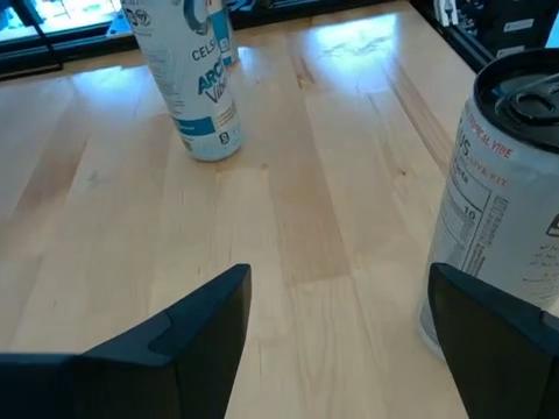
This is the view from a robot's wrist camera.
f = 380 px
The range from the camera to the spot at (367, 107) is 14.8 in.
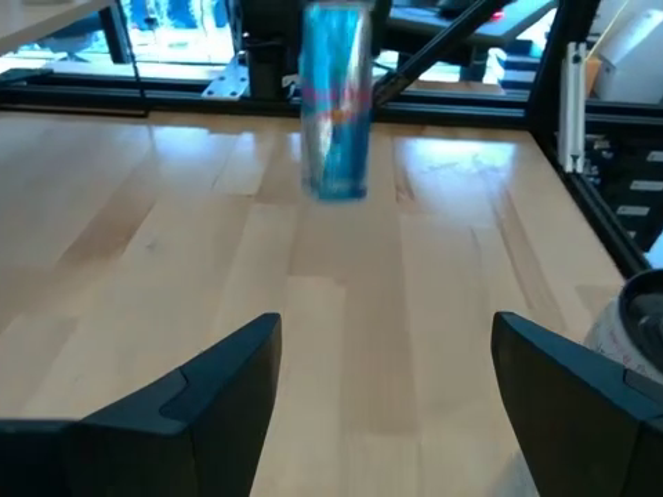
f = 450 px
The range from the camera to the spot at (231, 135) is 21.5 in.
